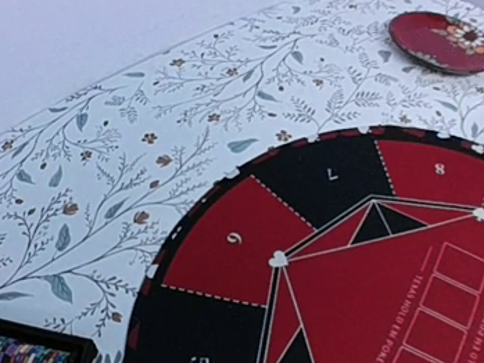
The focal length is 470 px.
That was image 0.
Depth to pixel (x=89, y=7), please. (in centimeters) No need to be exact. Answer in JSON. {"value_cm": 51}
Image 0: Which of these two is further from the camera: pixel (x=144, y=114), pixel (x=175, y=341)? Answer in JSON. {"value": "pixel (x=144, y=114)"}
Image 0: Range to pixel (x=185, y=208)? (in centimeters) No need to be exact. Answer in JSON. {"value_cm": 43}
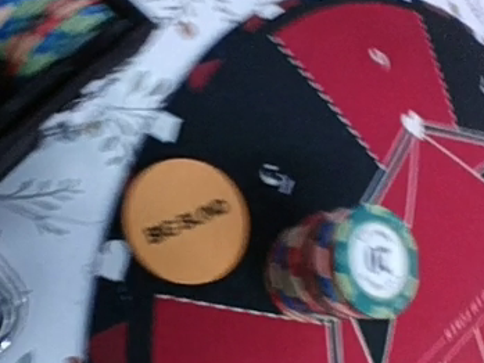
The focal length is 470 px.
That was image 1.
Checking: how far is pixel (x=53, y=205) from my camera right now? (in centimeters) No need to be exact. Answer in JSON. {"value_cm": 16}
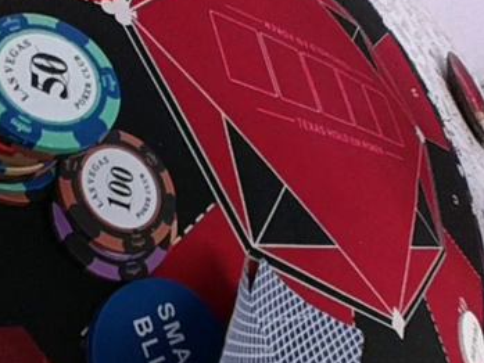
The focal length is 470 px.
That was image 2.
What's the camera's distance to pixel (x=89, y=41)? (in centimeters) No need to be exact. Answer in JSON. {"value_cm": 12}
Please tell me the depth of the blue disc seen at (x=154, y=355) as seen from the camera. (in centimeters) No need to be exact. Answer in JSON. {"value_cm": 13}
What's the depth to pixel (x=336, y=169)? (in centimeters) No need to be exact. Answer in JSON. {"value_cm": 25}
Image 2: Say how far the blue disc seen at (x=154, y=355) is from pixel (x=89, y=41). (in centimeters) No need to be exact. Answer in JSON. {"value_cm": 9}
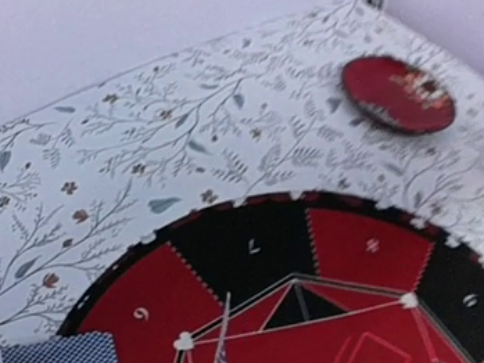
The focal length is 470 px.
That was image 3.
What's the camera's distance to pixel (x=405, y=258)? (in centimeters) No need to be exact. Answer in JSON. {"value_cm": 43}
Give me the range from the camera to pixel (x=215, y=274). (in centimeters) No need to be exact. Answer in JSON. {"value_cm": 40}
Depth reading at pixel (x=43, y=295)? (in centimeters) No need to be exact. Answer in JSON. {"value_cm": 38}
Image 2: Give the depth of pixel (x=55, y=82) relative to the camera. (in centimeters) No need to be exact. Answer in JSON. {"value_cm": 10}
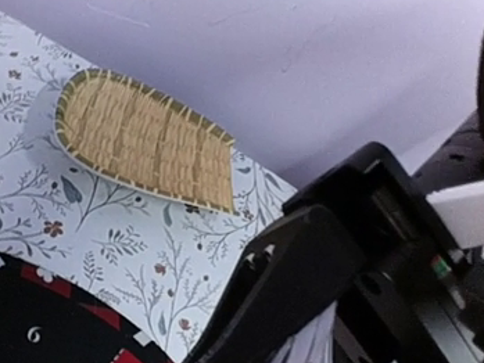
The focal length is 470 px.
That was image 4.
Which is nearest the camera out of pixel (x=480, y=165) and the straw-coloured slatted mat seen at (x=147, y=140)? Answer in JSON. {"value": "pixel (x=480, y=165)"}
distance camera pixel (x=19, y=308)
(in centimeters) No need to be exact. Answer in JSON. {"value_cm": 32}
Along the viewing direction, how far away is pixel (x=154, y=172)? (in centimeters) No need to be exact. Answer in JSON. {"value_cm": 49}
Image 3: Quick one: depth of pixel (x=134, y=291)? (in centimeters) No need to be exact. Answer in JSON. {"value_cm": 38}
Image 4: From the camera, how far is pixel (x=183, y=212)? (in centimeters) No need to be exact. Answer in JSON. {"value_cm": 49}
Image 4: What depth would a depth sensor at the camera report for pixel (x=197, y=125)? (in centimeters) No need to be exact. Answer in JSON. {"value_cm": 56}
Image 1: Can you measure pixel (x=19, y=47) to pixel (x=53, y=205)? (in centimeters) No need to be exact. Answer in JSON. {"value_cm": 6}
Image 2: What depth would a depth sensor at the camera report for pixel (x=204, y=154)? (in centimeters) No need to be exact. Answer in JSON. {"value_cm": 18}
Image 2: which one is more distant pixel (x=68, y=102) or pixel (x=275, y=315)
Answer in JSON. {"value": "pixel (x=275, y=315)"}
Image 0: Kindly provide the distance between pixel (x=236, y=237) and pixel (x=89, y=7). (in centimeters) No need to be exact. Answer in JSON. {"value_cm": 33}
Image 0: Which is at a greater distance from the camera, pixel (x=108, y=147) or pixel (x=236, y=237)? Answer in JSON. {"value": "pixel (x=108, y=147)"}
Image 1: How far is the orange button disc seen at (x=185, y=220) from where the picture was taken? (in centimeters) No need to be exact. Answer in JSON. {"value_cm": 18}
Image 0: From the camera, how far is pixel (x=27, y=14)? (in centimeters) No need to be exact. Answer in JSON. {"value_cm": 46}
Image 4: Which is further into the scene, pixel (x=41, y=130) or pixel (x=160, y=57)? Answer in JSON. {"value": "pixel (x=160, y=57)"}
